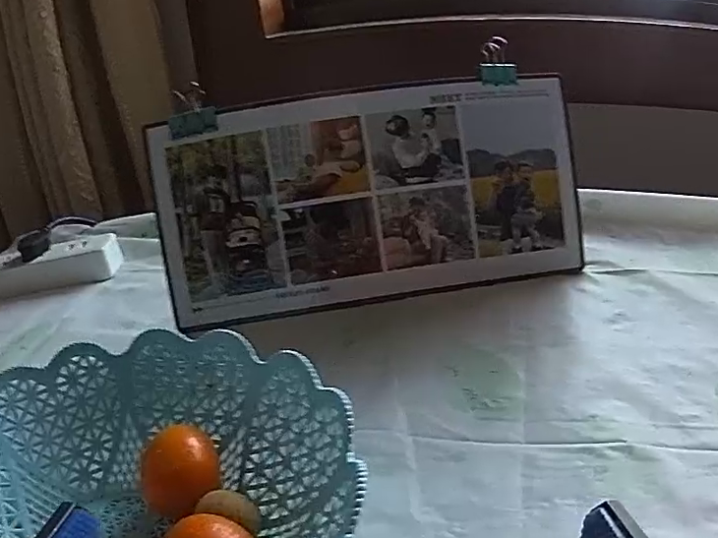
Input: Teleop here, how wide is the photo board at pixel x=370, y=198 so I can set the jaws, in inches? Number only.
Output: 5.5
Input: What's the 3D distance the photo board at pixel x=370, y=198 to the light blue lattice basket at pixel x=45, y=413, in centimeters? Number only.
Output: 24.4
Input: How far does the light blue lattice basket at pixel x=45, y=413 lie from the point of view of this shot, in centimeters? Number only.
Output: 28.2
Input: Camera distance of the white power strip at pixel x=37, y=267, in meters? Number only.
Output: 0.501
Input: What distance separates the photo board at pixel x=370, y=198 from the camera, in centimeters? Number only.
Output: 39.5
